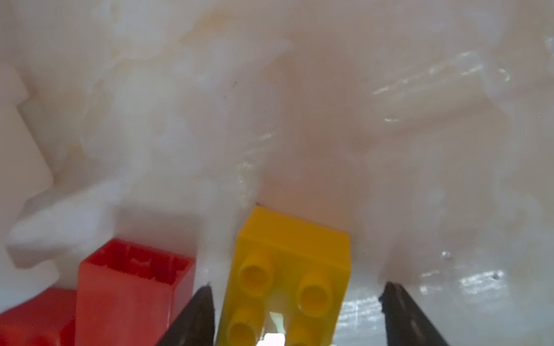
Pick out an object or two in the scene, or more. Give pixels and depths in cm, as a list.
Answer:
- table (331, 46): 9.0 cm
- oblong yellow brick (285, 313): 9.3 cm
- red square brick (127, 318): 10.7 cm

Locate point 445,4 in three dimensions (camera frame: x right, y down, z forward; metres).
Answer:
(0.047, -0.044, 0.082)

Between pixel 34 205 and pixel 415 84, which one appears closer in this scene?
pixel 415 84

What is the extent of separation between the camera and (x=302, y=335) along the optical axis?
0.297 feet

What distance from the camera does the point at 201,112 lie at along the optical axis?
0.334 ft

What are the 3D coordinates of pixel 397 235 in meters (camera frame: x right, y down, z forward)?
(0.038, 0.018, 0.103)

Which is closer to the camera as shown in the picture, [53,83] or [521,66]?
[521,66]

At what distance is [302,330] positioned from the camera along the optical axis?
0.300 ft

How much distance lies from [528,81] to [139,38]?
0.381 feet

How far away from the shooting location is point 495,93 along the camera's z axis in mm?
87

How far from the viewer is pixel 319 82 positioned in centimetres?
9.3

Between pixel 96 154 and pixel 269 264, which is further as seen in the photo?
pixel 96 154

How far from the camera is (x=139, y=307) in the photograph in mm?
105

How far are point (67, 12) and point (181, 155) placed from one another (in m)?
0.055

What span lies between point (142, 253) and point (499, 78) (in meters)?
0.124

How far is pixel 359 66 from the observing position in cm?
9.0

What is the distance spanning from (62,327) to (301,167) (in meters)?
0.090

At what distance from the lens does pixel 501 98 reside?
8.7cm
